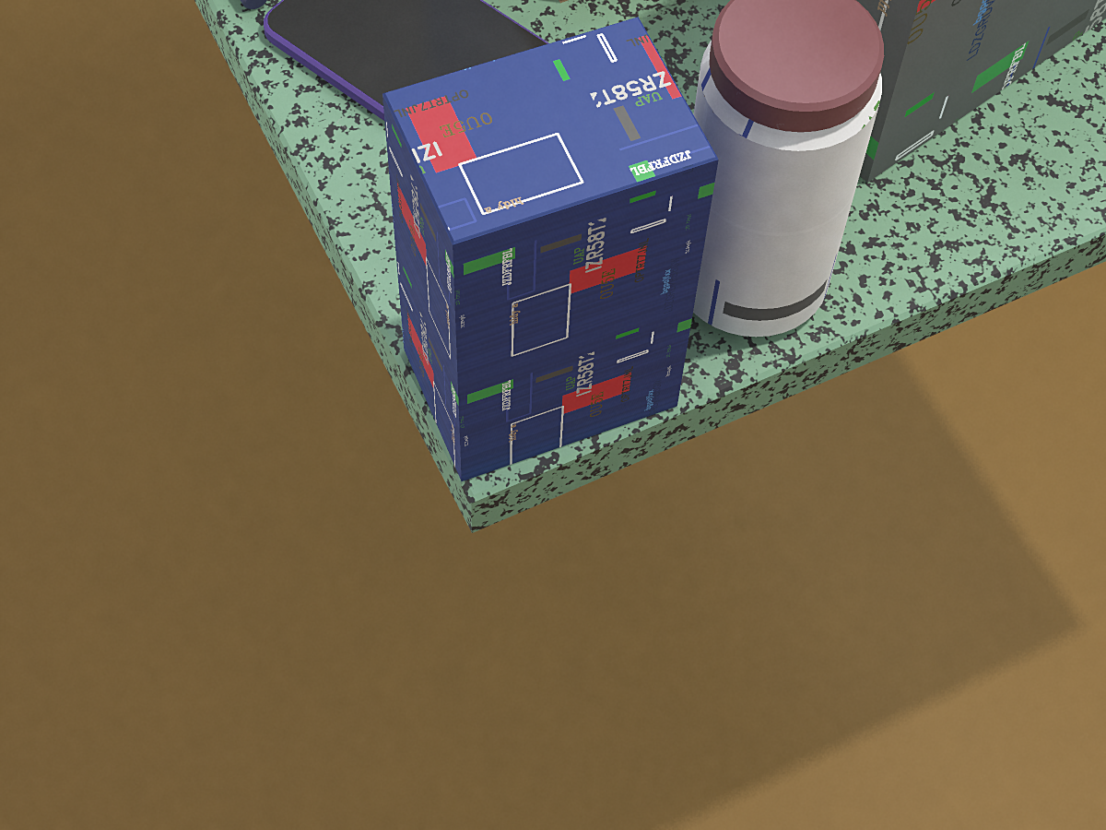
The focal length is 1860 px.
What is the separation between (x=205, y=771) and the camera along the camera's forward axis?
146.9cm

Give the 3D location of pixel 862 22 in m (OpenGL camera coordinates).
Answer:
(0.107, 0.135, -0.642)

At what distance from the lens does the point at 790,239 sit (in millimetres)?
685

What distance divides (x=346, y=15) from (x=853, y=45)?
27.0 cm

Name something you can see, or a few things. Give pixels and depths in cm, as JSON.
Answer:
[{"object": "box", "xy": [547, 242], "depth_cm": 59.6}]

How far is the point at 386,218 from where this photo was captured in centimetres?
77.4

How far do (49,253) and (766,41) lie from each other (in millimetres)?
1198

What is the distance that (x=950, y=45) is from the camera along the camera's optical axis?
0.742 m

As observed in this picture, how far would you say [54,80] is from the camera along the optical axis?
1807 mm

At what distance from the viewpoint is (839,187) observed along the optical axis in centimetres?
66.8

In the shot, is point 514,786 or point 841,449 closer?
point 514,786

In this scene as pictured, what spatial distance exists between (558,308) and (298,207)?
114.4cm

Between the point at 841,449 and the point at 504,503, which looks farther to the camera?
the point at 841,449

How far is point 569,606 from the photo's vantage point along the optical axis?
1.547 metres

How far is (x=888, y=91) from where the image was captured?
2.427 feet

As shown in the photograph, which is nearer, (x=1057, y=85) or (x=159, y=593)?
(x=1057, y=85)

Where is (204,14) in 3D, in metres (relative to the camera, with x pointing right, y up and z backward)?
(-0.161, 0.184, -0.856)

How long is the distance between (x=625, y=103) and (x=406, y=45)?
232mm
